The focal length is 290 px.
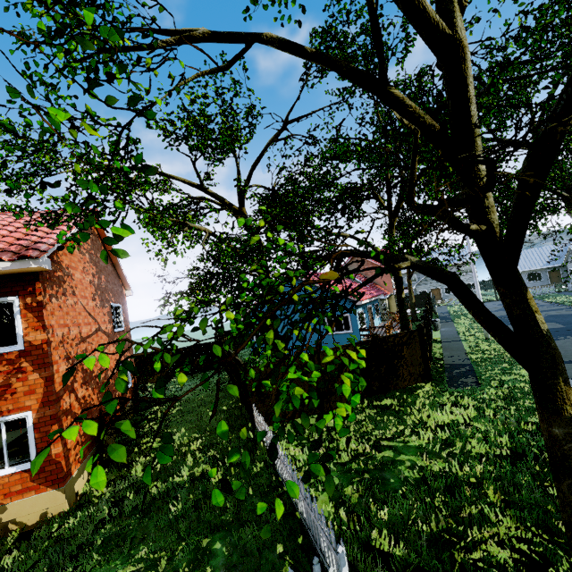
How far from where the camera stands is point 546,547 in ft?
16.0

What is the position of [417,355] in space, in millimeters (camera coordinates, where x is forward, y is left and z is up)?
(13055, -6017, -3162)

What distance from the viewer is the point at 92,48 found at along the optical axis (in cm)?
219

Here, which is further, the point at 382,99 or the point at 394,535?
the point at 394,535

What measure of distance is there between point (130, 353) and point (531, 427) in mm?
17901

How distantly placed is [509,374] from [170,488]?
13.9 meters

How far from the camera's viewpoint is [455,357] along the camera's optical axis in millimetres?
16188

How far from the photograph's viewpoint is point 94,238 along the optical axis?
12.9 metres

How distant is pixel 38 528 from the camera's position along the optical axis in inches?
279

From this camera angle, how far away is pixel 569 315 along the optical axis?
22938 mm

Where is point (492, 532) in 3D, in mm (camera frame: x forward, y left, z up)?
(5141, -3719, -4426)

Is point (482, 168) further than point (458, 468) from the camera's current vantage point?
No

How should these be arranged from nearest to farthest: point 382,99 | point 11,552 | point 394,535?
point 382,99
point 394,535
point 11,552

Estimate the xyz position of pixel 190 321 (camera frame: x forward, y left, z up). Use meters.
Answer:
(2.83, 0.94, -0.35)

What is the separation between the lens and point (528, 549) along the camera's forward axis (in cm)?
490

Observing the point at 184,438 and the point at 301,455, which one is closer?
the point at 301,455

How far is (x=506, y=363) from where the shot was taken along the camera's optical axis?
1391cm

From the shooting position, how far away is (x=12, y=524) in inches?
279

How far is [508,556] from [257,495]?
495 centimetres

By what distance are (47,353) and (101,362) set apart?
744 cm

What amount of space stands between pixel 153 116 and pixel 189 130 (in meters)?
10.0

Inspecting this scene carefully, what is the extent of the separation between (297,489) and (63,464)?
8815 millimetres

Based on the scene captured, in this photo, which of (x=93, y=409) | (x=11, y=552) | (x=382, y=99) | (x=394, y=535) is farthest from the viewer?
(x=93, y=409)
